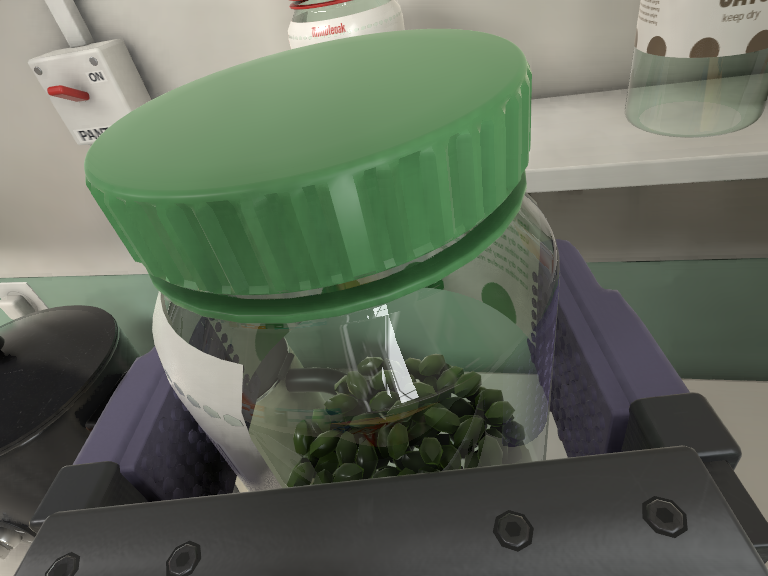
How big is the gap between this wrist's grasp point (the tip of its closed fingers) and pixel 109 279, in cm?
69.4

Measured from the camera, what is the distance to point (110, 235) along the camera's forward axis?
2.073 ft

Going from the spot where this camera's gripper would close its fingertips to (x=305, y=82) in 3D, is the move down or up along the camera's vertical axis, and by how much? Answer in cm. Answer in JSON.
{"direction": "up", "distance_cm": 4.4}

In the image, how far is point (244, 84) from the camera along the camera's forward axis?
0.085 m

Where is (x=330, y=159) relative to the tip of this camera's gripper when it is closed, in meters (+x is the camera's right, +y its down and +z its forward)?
(-0.005, -0.023, -0.080)

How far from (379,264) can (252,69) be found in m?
0.062

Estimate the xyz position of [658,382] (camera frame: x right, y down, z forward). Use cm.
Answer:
(4.6, 1.6, 7.6)

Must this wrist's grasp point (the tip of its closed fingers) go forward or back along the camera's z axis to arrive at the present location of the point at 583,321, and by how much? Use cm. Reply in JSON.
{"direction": "back", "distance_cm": 4.0}

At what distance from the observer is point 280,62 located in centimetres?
9.5

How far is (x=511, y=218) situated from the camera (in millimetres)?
70

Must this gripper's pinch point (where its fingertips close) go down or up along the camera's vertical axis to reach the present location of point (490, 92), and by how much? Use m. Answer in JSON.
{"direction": "up", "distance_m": 0.034}

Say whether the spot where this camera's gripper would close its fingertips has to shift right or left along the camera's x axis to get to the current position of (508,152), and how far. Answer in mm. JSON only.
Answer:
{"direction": "right", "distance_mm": 19}

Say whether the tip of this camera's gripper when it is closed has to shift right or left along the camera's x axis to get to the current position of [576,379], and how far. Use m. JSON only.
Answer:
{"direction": "right", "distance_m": 0.039}

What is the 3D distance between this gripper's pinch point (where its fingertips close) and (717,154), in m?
0.276

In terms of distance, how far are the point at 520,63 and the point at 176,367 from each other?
0.071 metres

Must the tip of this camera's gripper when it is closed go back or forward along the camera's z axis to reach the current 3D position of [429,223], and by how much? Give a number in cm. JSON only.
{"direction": "back", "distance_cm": 7.3}

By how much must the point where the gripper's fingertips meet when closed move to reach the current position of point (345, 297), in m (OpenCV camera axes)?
(-0.004, -0.008, -0.070)

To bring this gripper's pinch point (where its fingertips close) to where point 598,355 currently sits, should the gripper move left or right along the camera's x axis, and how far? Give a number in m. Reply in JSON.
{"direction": "right", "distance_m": 0.040}

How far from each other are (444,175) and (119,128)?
0.191 feet

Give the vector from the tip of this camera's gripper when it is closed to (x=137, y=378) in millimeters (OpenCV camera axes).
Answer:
(-53, 11, -30)
